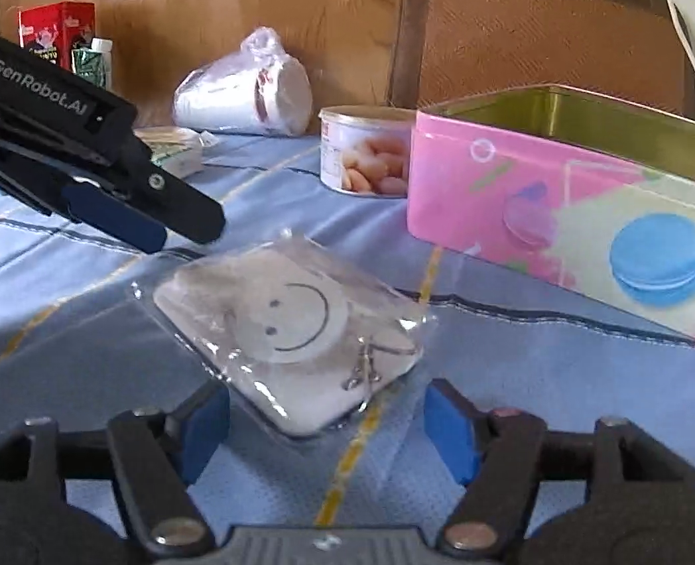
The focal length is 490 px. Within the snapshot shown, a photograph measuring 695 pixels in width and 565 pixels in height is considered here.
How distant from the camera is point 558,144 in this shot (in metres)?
0.202

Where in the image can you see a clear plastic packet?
[291, 323]

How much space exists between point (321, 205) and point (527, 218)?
0.442 feet

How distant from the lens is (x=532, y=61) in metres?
0.470

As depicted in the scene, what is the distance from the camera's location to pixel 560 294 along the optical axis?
221 mm

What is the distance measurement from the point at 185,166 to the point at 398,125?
0.166m

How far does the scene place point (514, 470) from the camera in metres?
0.072

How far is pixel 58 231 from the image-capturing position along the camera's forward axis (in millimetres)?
268

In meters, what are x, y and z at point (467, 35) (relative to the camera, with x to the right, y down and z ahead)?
(0.134, -0.268, 0.480)

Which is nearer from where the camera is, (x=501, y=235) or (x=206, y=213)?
(x=206, y=213)

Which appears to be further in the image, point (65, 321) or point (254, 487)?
point (65, 321)

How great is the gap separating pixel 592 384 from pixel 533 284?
0.073 metres

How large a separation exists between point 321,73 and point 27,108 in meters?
0.515

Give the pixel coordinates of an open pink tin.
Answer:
(635, 245)

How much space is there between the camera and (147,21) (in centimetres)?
58.3

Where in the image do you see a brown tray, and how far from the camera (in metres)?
(536,26), 0.458 metres

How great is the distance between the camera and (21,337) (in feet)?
0.575

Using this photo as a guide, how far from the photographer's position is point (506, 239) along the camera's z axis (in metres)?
0.237

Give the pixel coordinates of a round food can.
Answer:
(363, 158)

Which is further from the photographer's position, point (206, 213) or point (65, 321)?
point (65, 321)

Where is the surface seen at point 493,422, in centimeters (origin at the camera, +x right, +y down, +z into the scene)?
(2.9, 2.8, 9.3)
